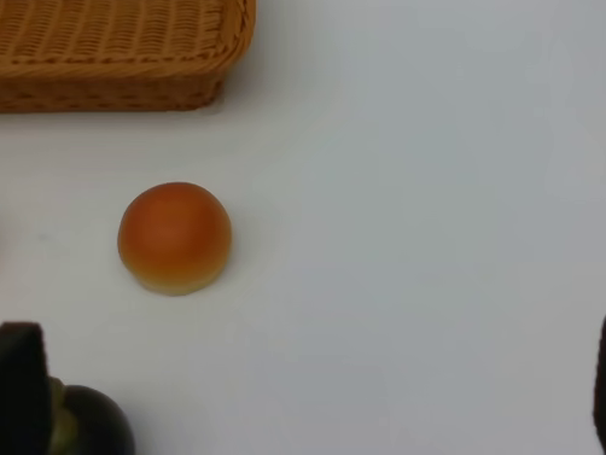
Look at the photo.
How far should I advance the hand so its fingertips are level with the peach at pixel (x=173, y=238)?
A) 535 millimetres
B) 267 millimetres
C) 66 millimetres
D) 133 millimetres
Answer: B
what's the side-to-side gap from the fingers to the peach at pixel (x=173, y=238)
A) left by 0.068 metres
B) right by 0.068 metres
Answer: A
